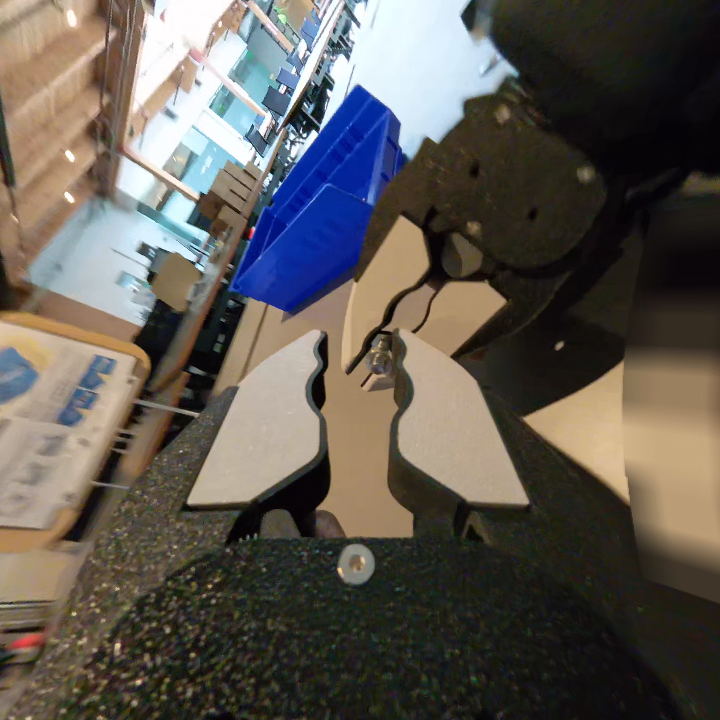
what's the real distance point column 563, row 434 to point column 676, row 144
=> 13.2 centimetres
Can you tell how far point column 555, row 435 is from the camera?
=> 16.2 centimetres
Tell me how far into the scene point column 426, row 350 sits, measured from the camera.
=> 11.4 centimetres
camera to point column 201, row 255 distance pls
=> 410.4 centimetres
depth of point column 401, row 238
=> 14.9 centimetres
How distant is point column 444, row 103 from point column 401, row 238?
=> 41.5 centimetres
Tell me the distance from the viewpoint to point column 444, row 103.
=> 42.1 centimetres
